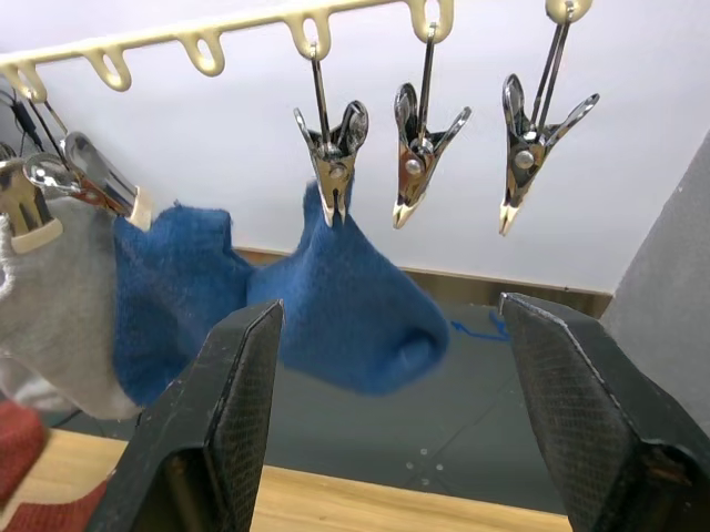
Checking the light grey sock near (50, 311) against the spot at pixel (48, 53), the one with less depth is the spot at pixel (48, 53).
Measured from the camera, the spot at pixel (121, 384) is 27.2 cm away.
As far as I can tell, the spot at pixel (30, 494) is 28.0 cm from the camera.
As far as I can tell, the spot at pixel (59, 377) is 24.3 cm from the camera.
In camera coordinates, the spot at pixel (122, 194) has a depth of 19.9 cm.
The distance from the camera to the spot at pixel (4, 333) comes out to 21.2 cm.
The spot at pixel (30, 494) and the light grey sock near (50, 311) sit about 14.8 cm from each other.
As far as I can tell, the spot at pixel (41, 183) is 18.5 cm from the camera.
